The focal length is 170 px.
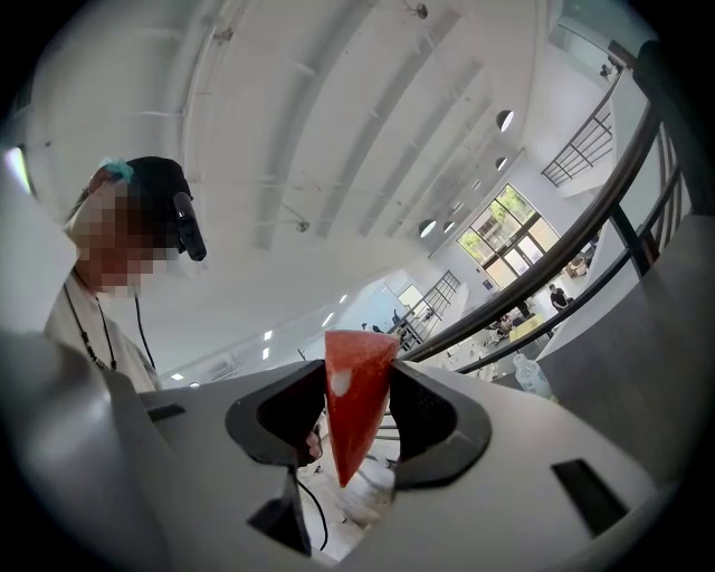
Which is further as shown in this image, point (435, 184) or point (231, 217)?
point (435, 184)

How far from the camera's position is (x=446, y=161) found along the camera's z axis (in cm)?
397.0

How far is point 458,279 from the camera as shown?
6998mm

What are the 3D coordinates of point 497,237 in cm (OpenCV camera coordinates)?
(582.0, -186.9, 578.2)

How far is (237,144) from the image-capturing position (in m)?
1.404

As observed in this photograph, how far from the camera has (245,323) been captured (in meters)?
2.180

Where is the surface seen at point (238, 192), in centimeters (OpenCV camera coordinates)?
(-163.7, -122.5, 187.7)

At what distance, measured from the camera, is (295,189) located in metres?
2.446

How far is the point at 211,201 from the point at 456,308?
6558 mm

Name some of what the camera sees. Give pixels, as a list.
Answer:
- red wedge (358, 413)

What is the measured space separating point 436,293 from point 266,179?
6011 mm

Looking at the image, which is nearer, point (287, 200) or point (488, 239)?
point (287, 200)

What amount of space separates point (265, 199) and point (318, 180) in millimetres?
1038

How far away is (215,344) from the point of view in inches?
70.16

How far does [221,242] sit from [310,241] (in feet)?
6.439

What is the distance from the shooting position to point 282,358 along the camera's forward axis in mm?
6680

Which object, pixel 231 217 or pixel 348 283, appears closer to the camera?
pixel 231 217

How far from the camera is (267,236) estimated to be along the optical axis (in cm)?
280.5
